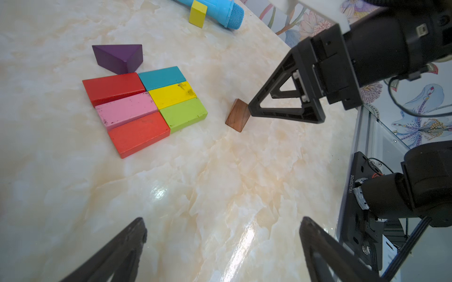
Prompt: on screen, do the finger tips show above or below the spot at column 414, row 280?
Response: above

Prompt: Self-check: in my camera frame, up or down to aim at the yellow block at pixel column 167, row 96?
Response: up

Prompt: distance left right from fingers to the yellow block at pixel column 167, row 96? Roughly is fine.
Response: 3 inches to the left

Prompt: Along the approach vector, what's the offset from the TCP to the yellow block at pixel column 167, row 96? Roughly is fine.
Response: 6 inches

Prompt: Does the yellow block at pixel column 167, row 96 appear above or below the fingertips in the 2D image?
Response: above

